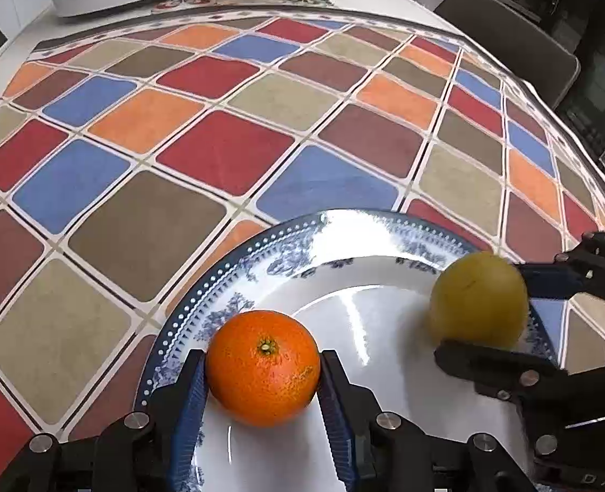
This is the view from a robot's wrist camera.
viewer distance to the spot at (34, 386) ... 105 mm.
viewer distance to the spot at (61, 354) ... 117 mm.
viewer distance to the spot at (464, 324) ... 122 mm.
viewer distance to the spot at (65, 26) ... 330 mm.
